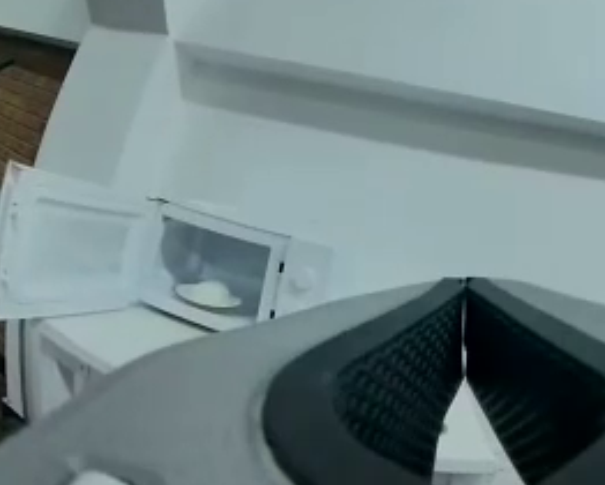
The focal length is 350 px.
Input: Guess how far the plate at (211, 292) is from the lens.
Output: 92.3 centimeters.
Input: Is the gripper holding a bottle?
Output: No, it isn't.
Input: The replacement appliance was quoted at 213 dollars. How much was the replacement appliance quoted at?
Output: It was quoted at 213 dollars.
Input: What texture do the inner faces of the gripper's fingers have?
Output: A ridged, bumpy grid
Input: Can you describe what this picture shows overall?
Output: A white microwave stands with its door wide open against pale walls, and something white and rounded rests inside it. The view is tilted, and the dark jaws and grey body of a gripper fill much of the lower part of the picture.
